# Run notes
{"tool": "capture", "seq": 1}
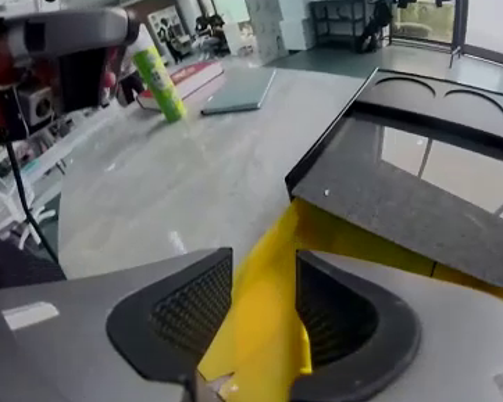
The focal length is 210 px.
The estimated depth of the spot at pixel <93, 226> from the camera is 33.1 cm.
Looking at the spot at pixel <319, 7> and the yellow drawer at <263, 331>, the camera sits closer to the yellow drawer at <263, 331>.
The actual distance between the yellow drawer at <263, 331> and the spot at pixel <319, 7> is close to 358.0 cm.
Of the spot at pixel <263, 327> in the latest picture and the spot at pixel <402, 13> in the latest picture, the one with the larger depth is the spot at pixel <402, 13> in the latest picture.
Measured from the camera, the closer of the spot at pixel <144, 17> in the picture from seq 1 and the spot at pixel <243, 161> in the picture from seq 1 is the spot at pixel <243, 161> in the picture from seq 1.
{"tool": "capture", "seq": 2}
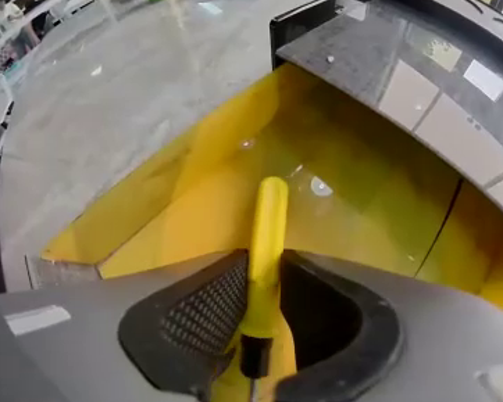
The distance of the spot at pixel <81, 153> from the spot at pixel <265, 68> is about 19.9 cm.
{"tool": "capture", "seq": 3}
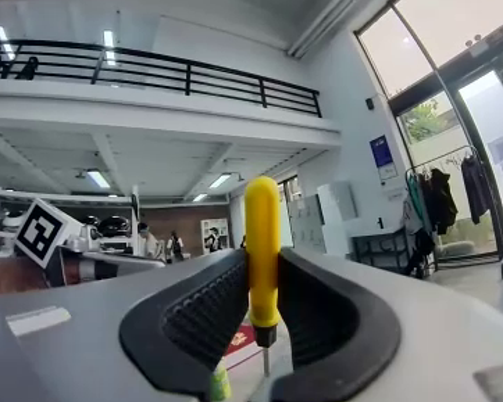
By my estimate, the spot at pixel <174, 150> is 340.9 cm from the camera.
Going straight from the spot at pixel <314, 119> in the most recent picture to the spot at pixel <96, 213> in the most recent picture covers 549.1 cm.
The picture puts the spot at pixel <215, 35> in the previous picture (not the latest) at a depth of 20.6 cm.
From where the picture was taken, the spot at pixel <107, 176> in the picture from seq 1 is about 41.9 cm away.
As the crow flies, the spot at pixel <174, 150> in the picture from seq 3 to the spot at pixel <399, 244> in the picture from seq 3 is 378.6 cm.
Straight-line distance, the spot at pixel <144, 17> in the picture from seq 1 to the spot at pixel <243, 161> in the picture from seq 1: 690.6 cm.
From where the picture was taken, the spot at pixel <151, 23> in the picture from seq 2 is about 24.7 cm away.
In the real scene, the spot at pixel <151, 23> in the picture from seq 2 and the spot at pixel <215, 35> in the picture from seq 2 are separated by 15.0 cm, point to point.
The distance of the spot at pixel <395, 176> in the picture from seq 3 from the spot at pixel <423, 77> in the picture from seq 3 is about 158.6 cm.
